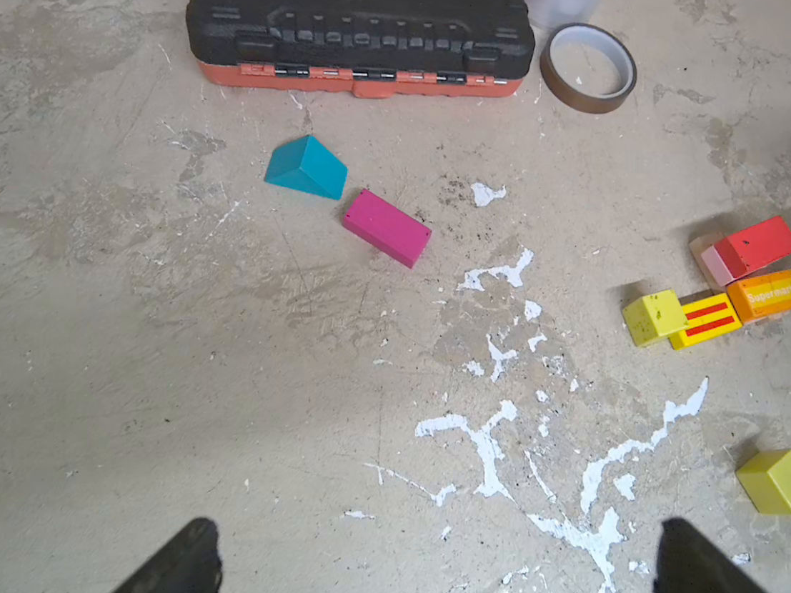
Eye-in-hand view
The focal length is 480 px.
If I drag the yellow cube at [777, 479] straight away from the magenta block at [377, 220], which way does it move in the image, right or left?
right

To have a horizontal scan of the image reach the magenta block at [377, 220] only after the red block at [763, 243], should it begin at the right or left edge?
right

In the camera's view, which way, right or left, should the yellow cube at [777, 479] be pushed to move it toward the gripper?
left

If objects in the photo were listed from top to bottom, which of the magenta block at [377, 220] or the yellow cube at [777, 479] would come later?
the yellow cube

